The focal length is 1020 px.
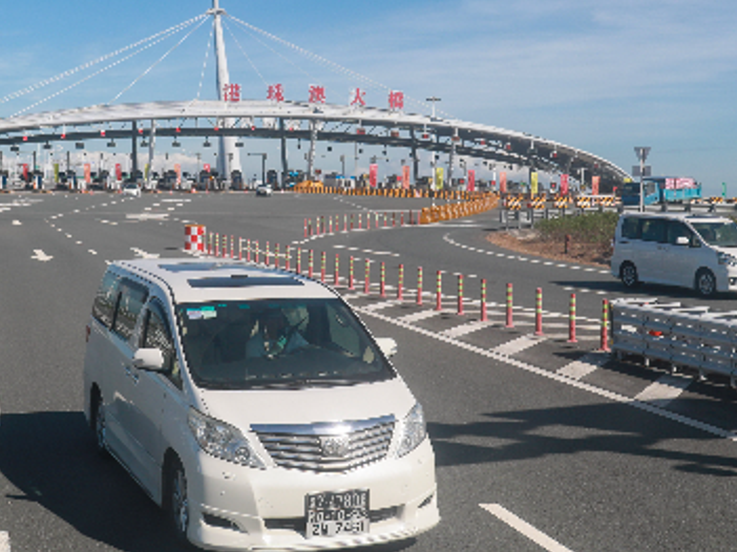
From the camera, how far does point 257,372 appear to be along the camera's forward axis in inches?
270

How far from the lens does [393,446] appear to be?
6417mm

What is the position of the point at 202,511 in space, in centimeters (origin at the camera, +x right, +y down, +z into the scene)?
(-100, 141, 613)

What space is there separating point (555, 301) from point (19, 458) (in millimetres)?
15806

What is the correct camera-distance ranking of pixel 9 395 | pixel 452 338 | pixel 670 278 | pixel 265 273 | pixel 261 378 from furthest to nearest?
pixel 670 278 → pixel 452 338 → pixel 9 395 → pixel 265 273 → pixel 261 378

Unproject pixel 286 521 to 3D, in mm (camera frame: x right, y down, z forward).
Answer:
(-492, 1454, 6092)

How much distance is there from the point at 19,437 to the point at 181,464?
366 cm

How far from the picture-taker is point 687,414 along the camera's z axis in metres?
11.3

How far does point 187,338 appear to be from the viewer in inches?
277

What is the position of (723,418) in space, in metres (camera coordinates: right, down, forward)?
(3.69, 1.48, 11.10)

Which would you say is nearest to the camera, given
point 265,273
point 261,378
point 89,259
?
point 261,378

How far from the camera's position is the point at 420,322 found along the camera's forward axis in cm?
1872

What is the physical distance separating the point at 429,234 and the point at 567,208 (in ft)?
66.0

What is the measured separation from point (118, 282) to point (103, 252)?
26.6 meters

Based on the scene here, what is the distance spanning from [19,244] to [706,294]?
24816mm

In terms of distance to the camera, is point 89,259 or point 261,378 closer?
point 261,378

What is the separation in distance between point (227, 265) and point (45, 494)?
243 cm

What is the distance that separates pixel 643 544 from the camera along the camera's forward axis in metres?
6.94

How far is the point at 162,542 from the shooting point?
667 cm

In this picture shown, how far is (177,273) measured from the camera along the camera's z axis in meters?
8.20

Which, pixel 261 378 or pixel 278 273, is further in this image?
pixel 278 273

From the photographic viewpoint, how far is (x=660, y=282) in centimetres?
2494
